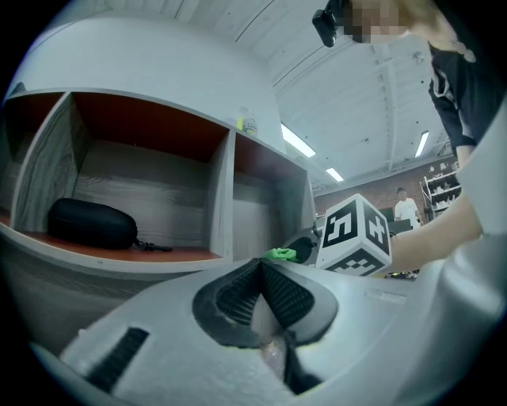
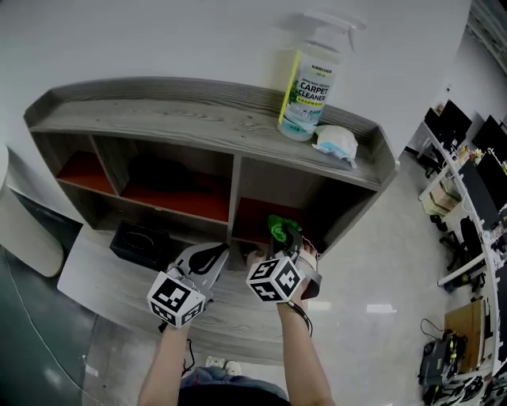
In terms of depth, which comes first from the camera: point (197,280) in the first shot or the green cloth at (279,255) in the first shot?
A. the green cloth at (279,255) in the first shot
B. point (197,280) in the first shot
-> B
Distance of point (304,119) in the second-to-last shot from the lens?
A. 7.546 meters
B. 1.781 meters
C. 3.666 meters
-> B
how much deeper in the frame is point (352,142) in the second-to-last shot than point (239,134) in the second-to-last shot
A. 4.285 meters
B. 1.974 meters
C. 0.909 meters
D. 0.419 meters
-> B
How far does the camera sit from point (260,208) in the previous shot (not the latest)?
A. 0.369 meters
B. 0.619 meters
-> A
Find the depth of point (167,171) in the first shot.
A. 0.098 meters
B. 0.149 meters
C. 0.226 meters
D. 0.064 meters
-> C
